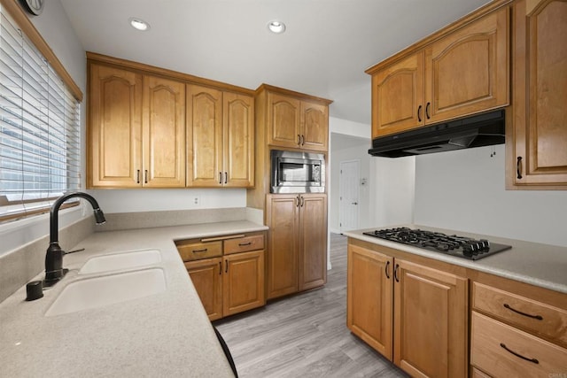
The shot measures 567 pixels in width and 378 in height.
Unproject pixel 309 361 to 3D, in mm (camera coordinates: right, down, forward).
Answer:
(201, 1331, 1766)

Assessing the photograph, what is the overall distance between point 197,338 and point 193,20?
189 centimetres

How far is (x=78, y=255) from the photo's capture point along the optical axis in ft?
4.78

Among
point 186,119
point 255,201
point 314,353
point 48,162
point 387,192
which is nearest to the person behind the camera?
point 48,162

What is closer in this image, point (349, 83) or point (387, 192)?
point (349, 83)

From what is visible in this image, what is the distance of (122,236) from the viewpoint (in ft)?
6.59

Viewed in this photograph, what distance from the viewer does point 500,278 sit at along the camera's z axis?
3.71 feet

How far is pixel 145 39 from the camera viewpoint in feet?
5.87

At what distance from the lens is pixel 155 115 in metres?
2.21

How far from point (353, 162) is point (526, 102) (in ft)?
15.6

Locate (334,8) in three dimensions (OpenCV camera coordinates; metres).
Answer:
(0.33, -1.17, 1.48)

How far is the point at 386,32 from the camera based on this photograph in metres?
1.71

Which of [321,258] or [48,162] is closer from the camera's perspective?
[48,162]

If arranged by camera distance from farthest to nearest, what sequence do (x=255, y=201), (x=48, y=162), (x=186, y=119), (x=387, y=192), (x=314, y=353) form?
(x=387, y=192), (x=255, y=201), (x=186, y=119), (x=314, y=353), (x=48, y=162)

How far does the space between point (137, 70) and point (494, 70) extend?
2.77m

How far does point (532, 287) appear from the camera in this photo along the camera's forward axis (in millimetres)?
1032

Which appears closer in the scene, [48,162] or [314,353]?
[48,162]

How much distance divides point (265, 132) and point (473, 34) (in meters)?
1.83

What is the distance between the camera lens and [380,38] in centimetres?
178

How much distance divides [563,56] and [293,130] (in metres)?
2.04

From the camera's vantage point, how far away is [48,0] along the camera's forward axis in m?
1.26

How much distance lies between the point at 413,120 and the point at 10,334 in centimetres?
233

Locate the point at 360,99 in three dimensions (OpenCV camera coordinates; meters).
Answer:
(1.00, -1.17, 2.99)
